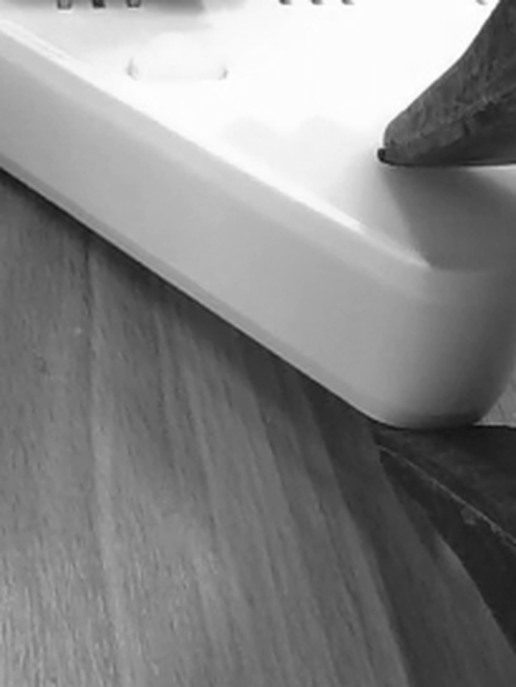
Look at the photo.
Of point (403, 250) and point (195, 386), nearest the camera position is point (403, 250).
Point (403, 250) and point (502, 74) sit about forty-five millimetres from each other.
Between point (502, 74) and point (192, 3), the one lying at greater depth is point (192, 3).
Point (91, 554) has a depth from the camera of one hundred fifty-three millimetres.
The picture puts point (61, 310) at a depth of one hundred seventy-nine millimetres.
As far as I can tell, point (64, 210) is one hundred ninety-three millimetres from the camera.
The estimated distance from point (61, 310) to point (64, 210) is twenty-five millimetres.
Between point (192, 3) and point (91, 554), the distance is one hundred four millimetres.
